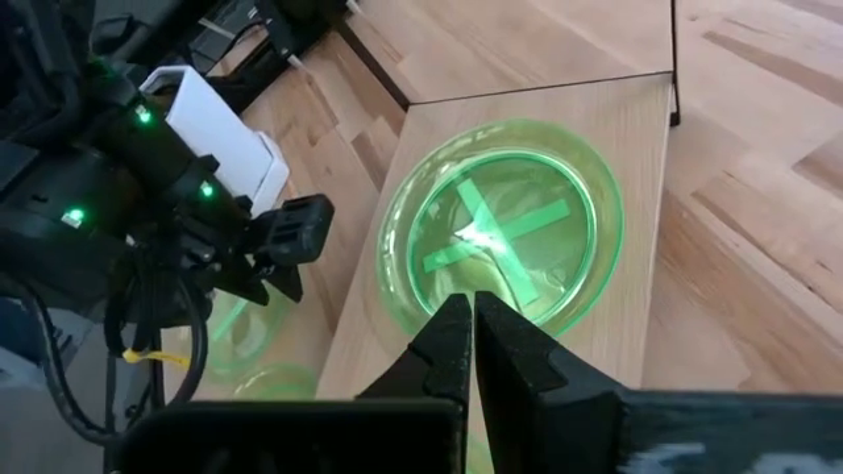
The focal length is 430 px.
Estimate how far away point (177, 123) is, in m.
0.377
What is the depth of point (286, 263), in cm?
31.0
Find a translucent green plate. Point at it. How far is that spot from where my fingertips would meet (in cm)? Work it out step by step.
Where the fingertips would meet: at (471, 311), depth ≈ 10.9 cm
Translucent green plate: at (505, 219), depth ≈ 27.4 cm
Forward = object depth − fingertip depth = 27.4 − 10.9 = 16.5 cm
Right of the fingertips ≈ 3.7 cm
Down from the fingertips ≈ -3.1 cm
Distance = √(forward² + right² + down²) = √(16.5² + 3.7² + (-3.1)²) = 17.2 cm
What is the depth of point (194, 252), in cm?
28.2
